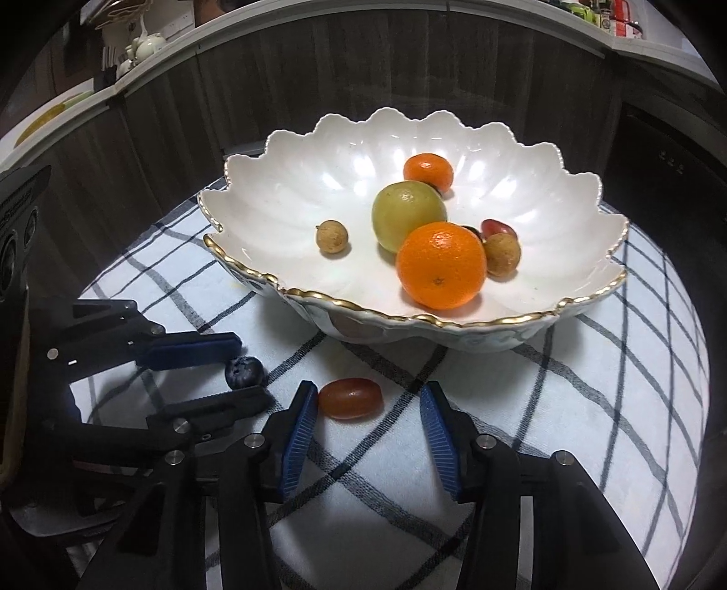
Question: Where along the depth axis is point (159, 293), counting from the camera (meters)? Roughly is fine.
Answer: 0.18m from the camera.

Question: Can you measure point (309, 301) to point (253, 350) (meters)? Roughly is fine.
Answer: Around 0.09m, point to point.

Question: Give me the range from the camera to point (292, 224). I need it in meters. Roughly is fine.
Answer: 0.20m.

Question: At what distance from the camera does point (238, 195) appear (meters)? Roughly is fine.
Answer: Roughly 0.17m from the viewpoint.

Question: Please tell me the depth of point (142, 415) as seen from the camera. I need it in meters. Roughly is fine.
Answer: It's about 0.12m away.

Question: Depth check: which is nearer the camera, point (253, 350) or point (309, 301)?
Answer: Point (309, 301), I think.

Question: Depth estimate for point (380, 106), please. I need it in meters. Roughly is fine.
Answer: Depth: 0.48m.

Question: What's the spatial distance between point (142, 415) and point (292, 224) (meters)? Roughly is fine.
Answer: It comes to 0.17m.

